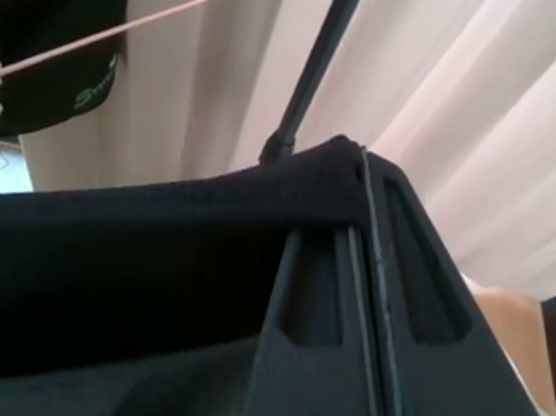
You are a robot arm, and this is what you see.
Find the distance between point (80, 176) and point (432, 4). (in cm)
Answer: Roughly 82.0 cm.
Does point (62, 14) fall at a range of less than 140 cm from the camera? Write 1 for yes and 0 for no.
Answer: 1
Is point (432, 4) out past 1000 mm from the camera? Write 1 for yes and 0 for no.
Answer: 0
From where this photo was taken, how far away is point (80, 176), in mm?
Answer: 1209 mm.
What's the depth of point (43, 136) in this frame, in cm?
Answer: Maybe 103.8 cm.
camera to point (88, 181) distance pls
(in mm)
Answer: 1229 mm.
